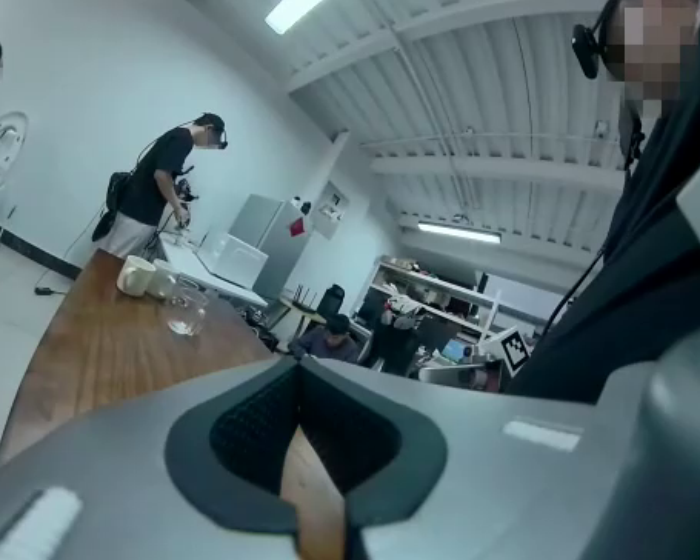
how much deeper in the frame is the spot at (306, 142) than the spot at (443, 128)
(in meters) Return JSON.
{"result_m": 0.35}
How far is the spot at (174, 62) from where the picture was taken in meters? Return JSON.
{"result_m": 1.04}
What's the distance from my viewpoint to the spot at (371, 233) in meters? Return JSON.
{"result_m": 3.66}
